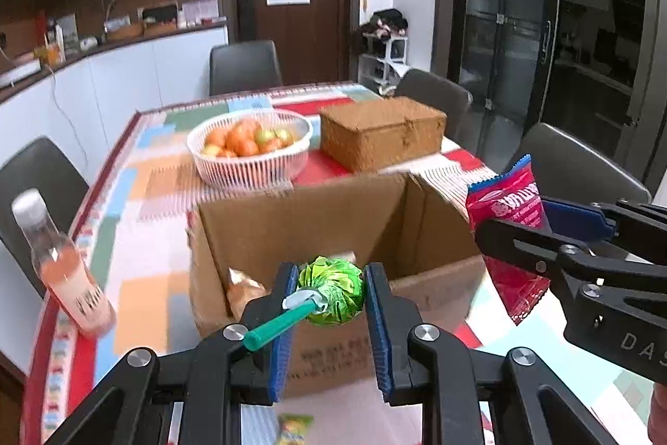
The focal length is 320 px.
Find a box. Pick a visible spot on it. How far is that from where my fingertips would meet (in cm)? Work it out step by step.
Where the fingertips would meet: at (330, 274), depth ≈ 13.1 cm
Box: at (367, 134), depth ≈ 58.7 cm
Ahead = object depth − fingertip depth = 58.7 − 13.1 = 45.6 cm
Right of the fingertips ≈ 6.7 cm
Down from the fingertips ≈ -13.6 cm
Total distance = √(ahead² + right² + down²) = √(45.6² + 6.7² + (-13.6)²) = 48.1 cm
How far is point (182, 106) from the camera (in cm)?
104.1
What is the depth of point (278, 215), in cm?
31.8
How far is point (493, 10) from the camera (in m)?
1.41
